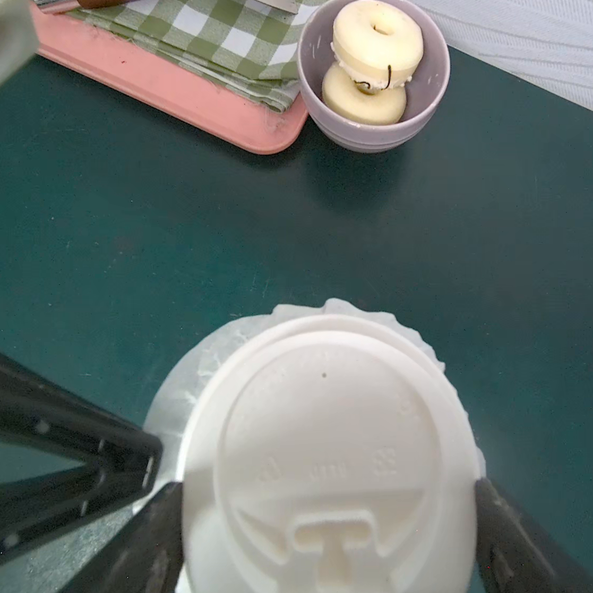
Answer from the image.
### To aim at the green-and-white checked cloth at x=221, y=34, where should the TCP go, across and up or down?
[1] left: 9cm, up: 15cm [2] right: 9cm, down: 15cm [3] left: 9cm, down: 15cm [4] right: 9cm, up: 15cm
1

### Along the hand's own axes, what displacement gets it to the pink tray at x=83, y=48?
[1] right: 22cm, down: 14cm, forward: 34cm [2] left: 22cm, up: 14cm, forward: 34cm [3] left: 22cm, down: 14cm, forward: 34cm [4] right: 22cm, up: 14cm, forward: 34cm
2

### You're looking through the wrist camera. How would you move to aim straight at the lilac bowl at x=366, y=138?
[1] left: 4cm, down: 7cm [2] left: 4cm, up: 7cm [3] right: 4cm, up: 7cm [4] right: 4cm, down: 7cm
3

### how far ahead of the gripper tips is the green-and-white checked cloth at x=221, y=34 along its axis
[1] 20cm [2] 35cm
2

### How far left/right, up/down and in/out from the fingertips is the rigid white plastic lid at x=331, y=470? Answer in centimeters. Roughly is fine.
Right: 0cm, up: 0cm, forward: 1cm

